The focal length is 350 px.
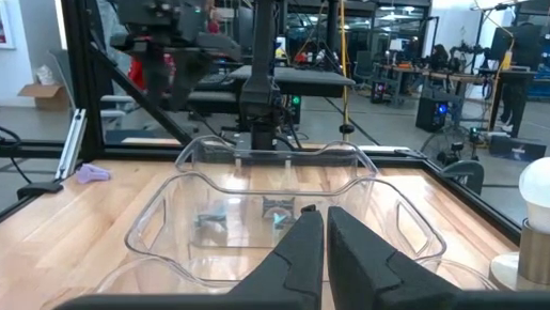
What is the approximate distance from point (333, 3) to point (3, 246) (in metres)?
1.325

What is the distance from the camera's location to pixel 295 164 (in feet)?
2.405

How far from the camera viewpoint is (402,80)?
184.71 inches

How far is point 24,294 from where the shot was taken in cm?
35.9

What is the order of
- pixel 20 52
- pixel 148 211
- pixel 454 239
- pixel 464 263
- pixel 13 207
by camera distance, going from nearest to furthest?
1. pixel 148 211
2. pixel 464 263
3. pixel 454 239
4. pixel 13 207
5. pixel 20 52

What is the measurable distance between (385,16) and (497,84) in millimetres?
1854

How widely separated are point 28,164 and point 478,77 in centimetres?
385.6

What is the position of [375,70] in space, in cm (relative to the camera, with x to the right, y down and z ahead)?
(141.0, -118.7, 478.8)

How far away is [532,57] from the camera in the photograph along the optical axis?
3.347 metres

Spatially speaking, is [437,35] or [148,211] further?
[437,35]

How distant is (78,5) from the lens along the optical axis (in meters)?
0.640

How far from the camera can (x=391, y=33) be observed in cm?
462.6

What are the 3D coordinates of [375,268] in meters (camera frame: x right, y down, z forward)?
(0.019, 0.022, 0.065)

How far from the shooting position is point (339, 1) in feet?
4.549

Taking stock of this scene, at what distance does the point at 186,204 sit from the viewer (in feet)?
1.387

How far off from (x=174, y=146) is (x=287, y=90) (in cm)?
48.2

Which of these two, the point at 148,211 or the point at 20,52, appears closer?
the point at 148,211

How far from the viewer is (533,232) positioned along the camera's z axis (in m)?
0.348

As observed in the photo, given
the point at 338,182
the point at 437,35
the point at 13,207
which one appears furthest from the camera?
the point at 437,35

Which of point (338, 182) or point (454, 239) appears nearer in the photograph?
point (454, 239)

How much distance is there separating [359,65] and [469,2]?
5.111 ft

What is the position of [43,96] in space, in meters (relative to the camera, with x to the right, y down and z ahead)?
(-2.409, -0.605, 3.729)

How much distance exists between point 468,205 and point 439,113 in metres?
3.437
